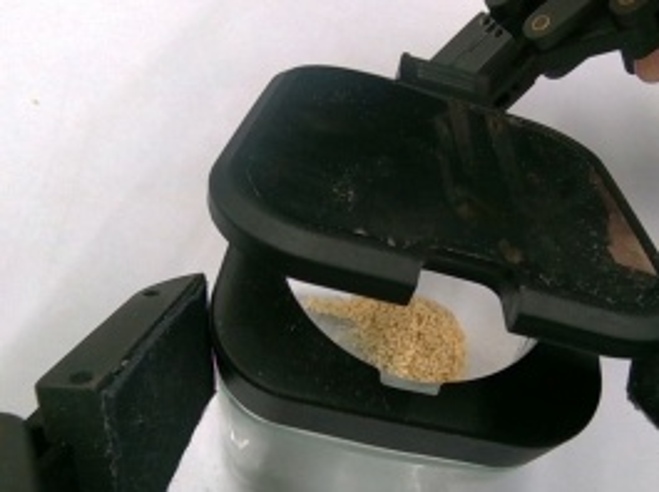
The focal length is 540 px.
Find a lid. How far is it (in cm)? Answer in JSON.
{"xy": [384, 180], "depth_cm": 8.3}
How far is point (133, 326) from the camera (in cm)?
7.9
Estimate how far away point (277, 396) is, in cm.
8.0
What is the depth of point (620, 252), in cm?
8.5
